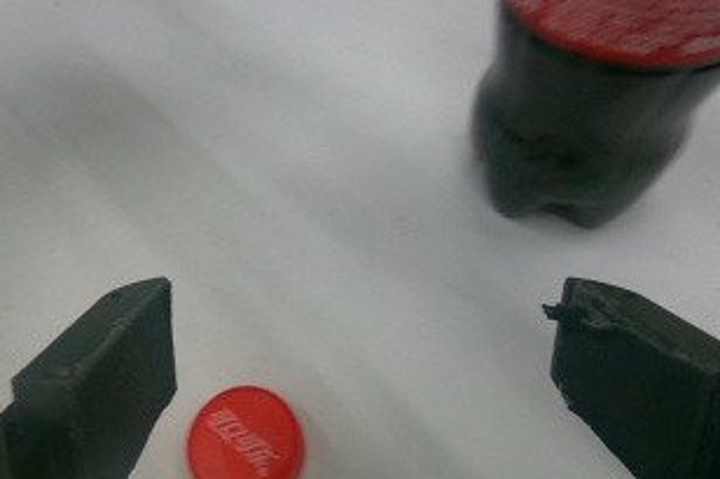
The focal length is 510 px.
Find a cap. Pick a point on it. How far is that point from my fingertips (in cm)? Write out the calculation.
Where the fingertips would meet: pixel (357, 304), depth ≈ 11.2 cm
Cap: pixel (246, 447), depth ≈ 12.7 cm
Ahead = object depth - fingertip depth = 12.7 - 11.2 = 1.5 cm
Right of the fingertips ≈ -2.6 cm
Down from the fingertips ≈ 3.7 cm
Total distance = √(ahead² + right² + down²) = √(1.5² + (-2.6)² + 3.7²) = 4.8 cm
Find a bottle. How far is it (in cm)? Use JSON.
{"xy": [580, 125], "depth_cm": 13.0}
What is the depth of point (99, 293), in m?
0.168
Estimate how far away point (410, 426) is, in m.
0.138
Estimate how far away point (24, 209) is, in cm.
19.1
